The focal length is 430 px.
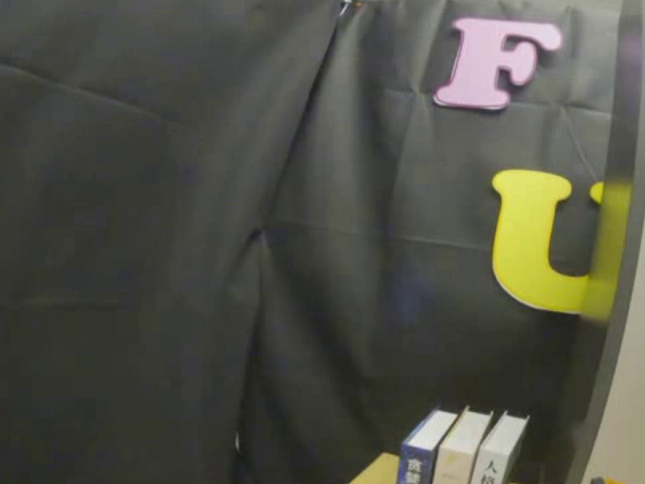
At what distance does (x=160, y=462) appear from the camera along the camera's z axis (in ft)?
2.21

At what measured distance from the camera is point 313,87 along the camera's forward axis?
100.9cm

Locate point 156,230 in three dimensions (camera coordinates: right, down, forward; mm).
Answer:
(-304, -29, 726)

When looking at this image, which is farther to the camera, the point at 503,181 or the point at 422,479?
the point at 503,181

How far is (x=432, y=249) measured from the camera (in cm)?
85.5

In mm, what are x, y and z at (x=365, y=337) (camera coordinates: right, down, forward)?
(86, 230, 889)

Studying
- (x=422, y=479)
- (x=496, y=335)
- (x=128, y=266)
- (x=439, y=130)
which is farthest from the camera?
(x=439, y=130)

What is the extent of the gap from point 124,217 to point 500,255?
0.71 meters

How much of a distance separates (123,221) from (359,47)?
745mm

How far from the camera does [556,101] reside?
794mm

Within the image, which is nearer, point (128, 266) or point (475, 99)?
point (128, 266)

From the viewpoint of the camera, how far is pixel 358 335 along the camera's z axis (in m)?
0.89

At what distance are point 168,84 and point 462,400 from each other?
0.93m

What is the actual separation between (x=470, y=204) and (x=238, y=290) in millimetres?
526

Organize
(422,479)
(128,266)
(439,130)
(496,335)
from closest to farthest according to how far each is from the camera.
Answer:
(422,479), (128,266), (496,335), (439,130)

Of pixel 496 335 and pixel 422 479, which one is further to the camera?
pixel 496 335

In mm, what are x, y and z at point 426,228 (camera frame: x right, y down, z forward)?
(215, -34, 867)

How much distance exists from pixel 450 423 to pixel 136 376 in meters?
0.54

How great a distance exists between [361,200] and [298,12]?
1.972ft

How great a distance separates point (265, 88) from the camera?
90.7 cm

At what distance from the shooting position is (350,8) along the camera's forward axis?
107.2 centimetres

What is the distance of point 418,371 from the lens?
84.3cm

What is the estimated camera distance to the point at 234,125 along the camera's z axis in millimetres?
854
